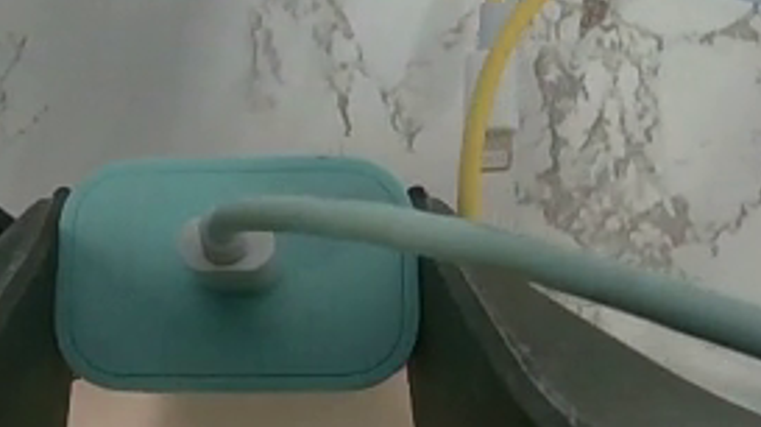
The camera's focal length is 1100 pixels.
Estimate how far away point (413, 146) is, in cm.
20.0
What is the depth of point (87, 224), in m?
0.13
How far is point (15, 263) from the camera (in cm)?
11.6
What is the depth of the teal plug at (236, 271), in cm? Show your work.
Real size ≈ 2.7 cm
Edges: (236, 160), (236, 389)
Size in pixels = 389 − 160 = 229 px
Depth = focal length × real size ÷ size in pixels = 1100 × 2.7 ÷ 229 = 13.0 cm
